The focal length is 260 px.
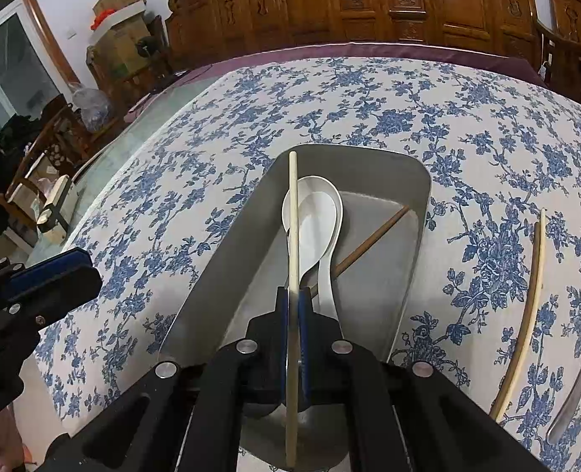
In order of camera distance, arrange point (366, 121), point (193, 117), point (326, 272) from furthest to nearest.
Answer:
point (193, 117) → point (366, 121) → point (326, 272)

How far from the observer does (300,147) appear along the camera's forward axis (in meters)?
0.206

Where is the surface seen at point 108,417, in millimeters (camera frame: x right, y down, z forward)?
(-48, 48, 42)

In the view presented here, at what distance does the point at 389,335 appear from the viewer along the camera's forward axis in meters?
0.155

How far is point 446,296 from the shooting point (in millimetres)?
156

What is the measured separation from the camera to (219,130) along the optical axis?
1.274 feet

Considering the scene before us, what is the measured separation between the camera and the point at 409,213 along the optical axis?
201 mm

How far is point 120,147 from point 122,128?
3.792ft

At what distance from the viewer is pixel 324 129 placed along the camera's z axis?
306 millimetres

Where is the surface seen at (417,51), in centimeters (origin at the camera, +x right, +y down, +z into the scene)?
(46.0, -67.1, 67.9)

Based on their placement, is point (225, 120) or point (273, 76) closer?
point (225, 120)

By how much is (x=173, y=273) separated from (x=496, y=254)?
29.2cm

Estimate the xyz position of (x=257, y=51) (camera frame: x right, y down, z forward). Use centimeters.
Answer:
(-18.0, -99.2, 113.1)

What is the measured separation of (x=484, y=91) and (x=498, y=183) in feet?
0.752

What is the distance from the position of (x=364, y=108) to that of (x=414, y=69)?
0.613 feet

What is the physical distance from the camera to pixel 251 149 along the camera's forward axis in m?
0.323

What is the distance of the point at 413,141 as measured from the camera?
25.3cm

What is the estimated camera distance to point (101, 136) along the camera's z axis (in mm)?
1255

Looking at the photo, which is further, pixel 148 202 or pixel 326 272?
pixel 148 202

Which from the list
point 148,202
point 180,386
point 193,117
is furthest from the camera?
point 193,117

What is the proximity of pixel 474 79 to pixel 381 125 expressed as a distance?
255 millimetres

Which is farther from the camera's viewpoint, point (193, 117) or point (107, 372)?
point (193, 117)

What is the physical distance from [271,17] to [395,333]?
1.422m
